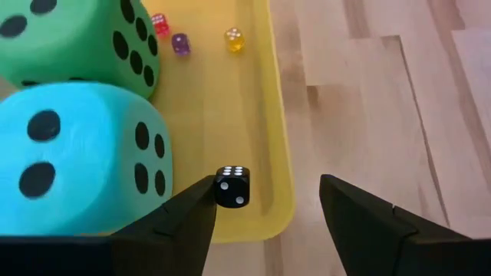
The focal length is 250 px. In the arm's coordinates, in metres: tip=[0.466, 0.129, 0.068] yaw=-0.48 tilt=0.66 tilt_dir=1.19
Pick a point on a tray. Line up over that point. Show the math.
Tray: pixel (217, 100)
Where the gripper would land: (270, 197)
Gap right in the image ~ -0.042 m
Gap up in the image ~ 0.081 m
Image right, in the arm's axes = (cos(yaw), sin(yaw)) = (cos(-0.48), sin(-0.48)) = (0.887, -0.462)
Image up, in the arm's axes = (-sin(yaw), cos(yaw)) = (0.462, 0.887)
Move = gap right * image right + gap up * image up = -0.042 * (0.887, -0.462) + 0.081 * (0.462, 0.887) = (0.000, 0.091) m
Target = tip + move = (0.466, 0.129) + (0.000, 0.091) = (0.466, 0.220) m
Length of the move = sqrt(0.000**2 + 0.091**2) = 0.091 m
Lined up before moving (within 0.02 m)? 0.091 >= 0.02, so no
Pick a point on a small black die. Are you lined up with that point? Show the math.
Small black die: pixel (232, 186)
Where the gripper would land: (270, 197)
Gap right in the image ~ -0.014 m
Gap up in the image ~ -0.003 m
Image right, in the arm's axes = (cos(yaw), sin(yaw)) = (cos(-0.48), sin(-0.48)) = (0.887, -0.462)
Image up, in the arm's axes = (-sin(yaw), cos(yaw)) = (0.462, 0.887)
Move = gap right * image right + gap up * image up = -0.014 * (0.887, -0.462) + (-0.003) * (0.462, 0.887) = (-0.014, 0.004) m
Target = tip + move = (0.466, 0.129) + (-0.014, 0.004) = (0.452, 0.133) m
Length of the move = sqrt((-0.014)**2 + 0.004**2) = 0.015 m
Lined up (within 0.02 m)? 0.015 < 0.02, so yes
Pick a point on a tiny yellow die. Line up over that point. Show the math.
Tiny yellow die: pixel (234, 37)
Where the gripper would land: (270, 197)
Gap right in the image ~ -0.027 m
Gap up in the image ~ 0.137 m
Image right, in the arm's axes = (cos(yaw), sin(yaw)) = (cos(-0.48), sin(-0.48)) = (0.887, -0.462)
Image up, in the arm's axes = (-sin(yaw), cos(yaw)) = (0.462, 0.887)
Move = gap right * image right + gap up * image up = -0.027 * (0.887, -0.462) + 0.137 * (0.462, 0.887) = (0.039, 0.134) m
Target = tip + move = (0.466, 0.129) + (0.039, 0.134) = (0.505, 0.263) m
Length of the move = sqrt(0.039**2 + 0.134**2) = 0.140 m
Lined up before moving (within 0.02 m)? 0.140 >= 0.02, so no
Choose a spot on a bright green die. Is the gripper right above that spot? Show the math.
Bright green die: pixel (82, 39)
Where the gripper would land: (270, 197)
Gap right in the image ~ -0.106 m
Gap up in the image ~ 0.084 m
Image right, in the arm's axes = (cos(yaw), sin(yaw)) = (cos(-0.48), sin(-0.48)) = (0.887, -0.462)
Image up, in the arm's axes = (-sin(yaw), cos(yaw)) = (0.462, 0.887)
Move = gap right * image right + gap up * image up = -0.106 * (0.887, -0.462) + 0.084 * (0.462, 0.887) = (-0.055, 0.123) m
Target = tip + move = (0.466, 0.129) + (-0.055, 0.123) = (0.411, 0.252) m
Length of the move = sqrt((-0.055)**2 + 0.123**2) = 0.135 m
Lined up (within 0.02 m)? 0.135 >= 0.02, so no
